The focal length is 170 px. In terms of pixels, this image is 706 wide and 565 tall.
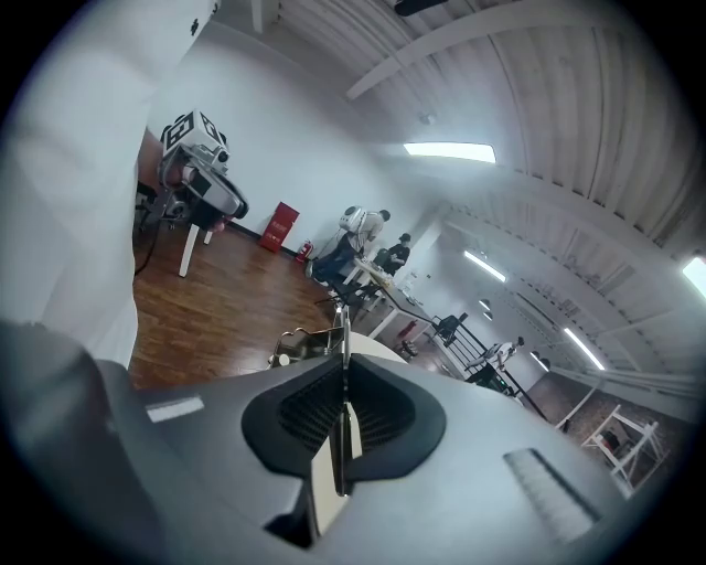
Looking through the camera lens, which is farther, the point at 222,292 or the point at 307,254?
the point at 307,254

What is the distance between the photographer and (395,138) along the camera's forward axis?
1906mm

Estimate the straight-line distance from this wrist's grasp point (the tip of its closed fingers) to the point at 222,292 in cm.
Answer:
143.1

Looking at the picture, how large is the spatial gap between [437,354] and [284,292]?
112.76 inches

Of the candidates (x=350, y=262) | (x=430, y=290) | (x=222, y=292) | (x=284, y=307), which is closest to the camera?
(x=222, y=292)

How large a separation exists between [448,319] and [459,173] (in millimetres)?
2782

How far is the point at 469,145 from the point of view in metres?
0.83

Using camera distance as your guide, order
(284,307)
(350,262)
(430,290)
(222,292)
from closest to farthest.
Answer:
1. (222,292)
2. (284,307)
3. (350,262)
4. (430,290)

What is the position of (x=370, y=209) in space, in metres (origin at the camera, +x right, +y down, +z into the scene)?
(0.259, -1.094, 2.398)

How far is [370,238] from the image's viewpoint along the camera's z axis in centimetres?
202.6

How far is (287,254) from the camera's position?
7.626ft

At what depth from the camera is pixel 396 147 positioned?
1992 millimetres

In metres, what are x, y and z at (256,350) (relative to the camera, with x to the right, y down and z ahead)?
(-0.645, 0.463, 0.974)

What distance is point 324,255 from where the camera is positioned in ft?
7.71

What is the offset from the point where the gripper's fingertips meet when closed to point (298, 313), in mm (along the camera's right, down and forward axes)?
(-516, 262, 1425)

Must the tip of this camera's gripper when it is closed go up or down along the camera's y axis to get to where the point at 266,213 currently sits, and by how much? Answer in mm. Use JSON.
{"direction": "up", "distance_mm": 946}

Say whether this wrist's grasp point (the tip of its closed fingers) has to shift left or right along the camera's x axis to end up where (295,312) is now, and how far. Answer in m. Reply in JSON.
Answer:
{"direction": "left", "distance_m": 0.544}

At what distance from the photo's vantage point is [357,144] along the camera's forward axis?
1850 mm

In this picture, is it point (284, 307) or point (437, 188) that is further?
point (437, 188)

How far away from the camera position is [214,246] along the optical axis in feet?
4.60

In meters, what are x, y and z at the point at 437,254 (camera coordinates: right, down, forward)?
(1.839, -0.584, 3.376)

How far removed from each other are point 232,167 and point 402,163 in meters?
2.33

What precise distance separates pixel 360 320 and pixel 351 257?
2.806ft

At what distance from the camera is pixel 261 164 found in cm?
163.8

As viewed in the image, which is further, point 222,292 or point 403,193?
point 403,193

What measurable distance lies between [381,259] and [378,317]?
0.92 m

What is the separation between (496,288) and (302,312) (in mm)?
4592
